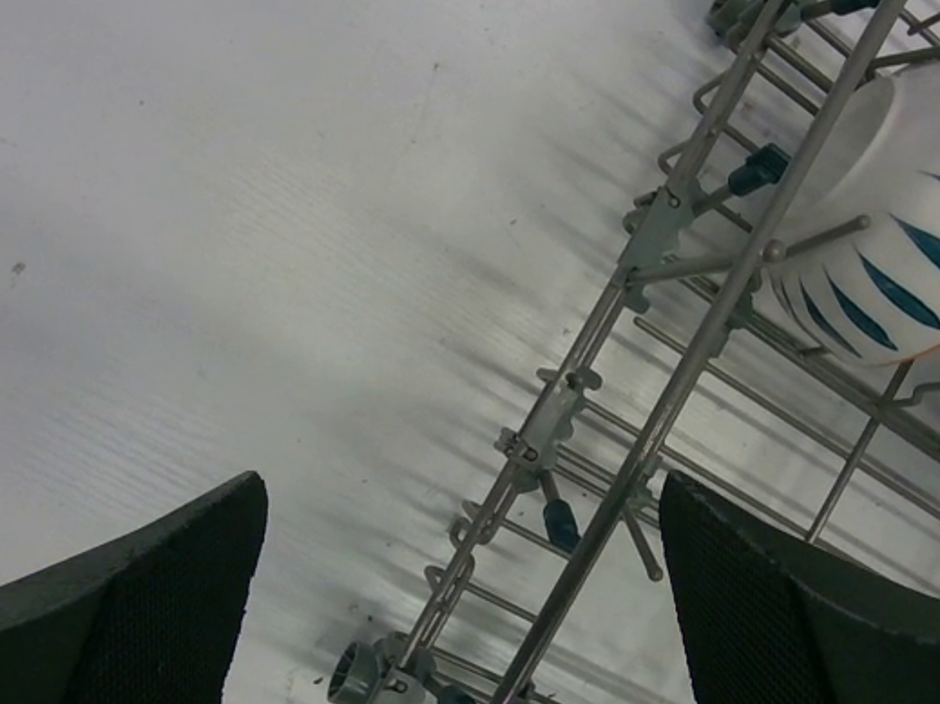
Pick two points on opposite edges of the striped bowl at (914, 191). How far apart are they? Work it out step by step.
Physical size ~ 9.0 cm
Endpoints: (914, 67), (914, 355)
Apparent size = 355 - 67 = 288 px
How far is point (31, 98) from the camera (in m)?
0.267
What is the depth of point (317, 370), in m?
0.296
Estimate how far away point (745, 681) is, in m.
0.085
